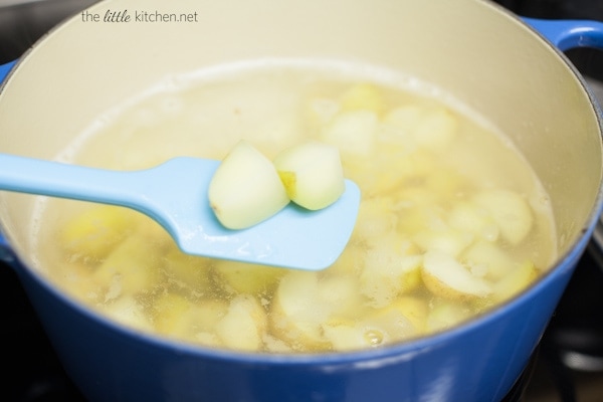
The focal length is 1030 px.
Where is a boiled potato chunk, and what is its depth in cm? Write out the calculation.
Pixel: (246, 188)
Endpoints: (241, 228), (250, 145)
Size in the image = sqrt((250 - 241)**2 + (228 - 145)**2) = 83 px
Actual size ~ 3.6 cm
Distance from the camera = focal length * actual size / size in the image = 1030 * 3.6 / 83 = 44.7 cm
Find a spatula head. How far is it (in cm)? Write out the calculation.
Pixel: (261, 238)
Endpoints: (151, 198), (346, 242)
Size in the image = sqrt((346 - 151)**2 + (242 - 198)**2) = 200 px
Actual size ~ 8.7 cm
Distance from the camera = focal length * actual size / size in the image = 1030 * 8.7 / 200 = 44.8 cm
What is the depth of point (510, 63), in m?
0.55
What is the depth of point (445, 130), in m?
0.57
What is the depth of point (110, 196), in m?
0.44
